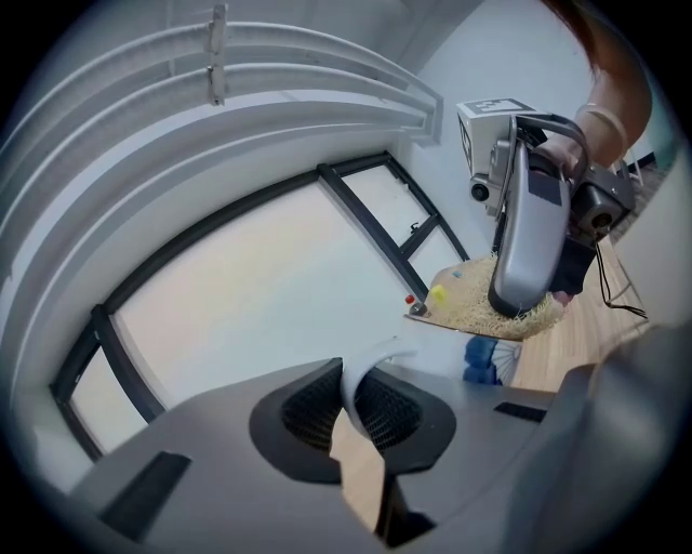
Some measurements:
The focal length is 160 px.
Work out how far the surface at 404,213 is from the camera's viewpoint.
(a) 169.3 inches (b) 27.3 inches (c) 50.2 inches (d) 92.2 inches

c

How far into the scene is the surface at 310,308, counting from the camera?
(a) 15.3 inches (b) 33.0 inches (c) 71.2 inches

b

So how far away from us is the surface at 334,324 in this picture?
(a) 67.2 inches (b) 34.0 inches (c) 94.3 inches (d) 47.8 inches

b

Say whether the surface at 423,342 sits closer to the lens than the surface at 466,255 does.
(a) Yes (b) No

a

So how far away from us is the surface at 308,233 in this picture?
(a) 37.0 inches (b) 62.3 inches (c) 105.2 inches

a

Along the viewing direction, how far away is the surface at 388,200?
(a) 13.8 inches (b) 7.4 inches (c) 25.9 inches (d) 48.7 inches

d

